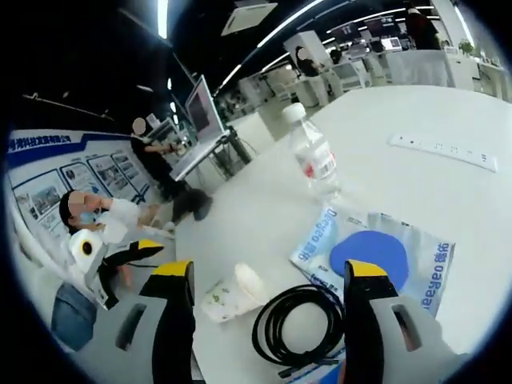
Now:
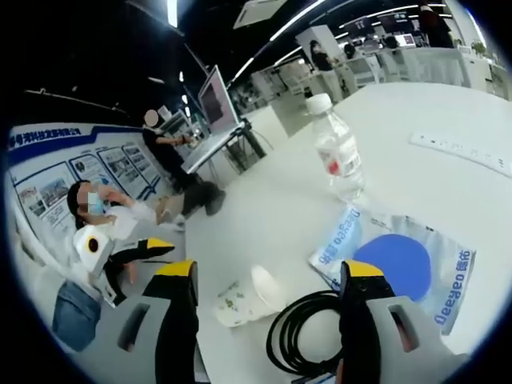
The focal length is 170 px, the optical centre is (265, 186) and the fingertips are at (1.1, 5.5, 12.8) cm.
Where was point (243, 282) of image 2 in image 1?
[227, 278]
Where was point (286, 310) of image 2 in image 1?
[269, 303]
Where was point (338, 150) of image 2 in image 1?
[312, 155]
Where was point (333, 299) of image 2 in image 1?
[313, 293]
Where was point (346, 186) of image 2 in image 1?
[324, 187]
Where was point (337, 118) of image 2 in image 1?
[311, 125]
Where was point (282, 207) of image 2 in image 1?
[265, 210]
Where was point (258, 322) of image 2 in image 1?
[244, 316]
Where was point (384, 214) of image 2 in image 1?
[360, 213]
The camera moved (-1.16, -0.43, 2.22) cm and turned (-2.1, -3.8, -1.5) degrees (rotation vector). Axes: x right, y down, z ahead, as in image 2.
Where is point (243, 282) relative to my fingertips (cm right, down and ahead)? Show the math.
In image 1: (227, 278)
Lens distortion: large, but it has little effect on this depth
Without the rotation = (227, 278) rotated by (2.1, 3.8, 1.5) degrees = (237, 268)
Shift in y = 268 - 282 = -14 px
Pixels from centre = 268 - 186 = 82 px
Depth = (focal length × move down - pixels from centre × move ahead) / shift = (170 × (-0.43) - 82 × 2.22) / (-14) = (-73.1 - 182.04) / (-14) = -255.14 / (-14) = 18.2 cm
Right of the camera ≈ -2.8 cm
Down from the camera ≈ 11.7 cm
Offset = (right, down, depth) - fingertips = (-2.8, 11.7, 18.2) - (1.1, 5.5, 12.8) = (-3.9, 6.2, 5.4) cm
Would the fingertips close on that exact spot? no
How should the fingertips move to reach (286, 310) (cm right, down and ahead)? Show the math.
In image 1: (269, 303)
Lens distortion: too large to triangulate
Depth by eye ≈ 17.2 cm
Right of the camera ≈ 2.6 cm
Down from the camera ≈ 15.6 cm
Offset = (right, down, depth) - fingertips = (2.6, 15.6, 17.2) - (1.1, 5.5, 12.8) = (1.5, 10.1, 4.4) cm
Would the fingertips close on that exact spot? no
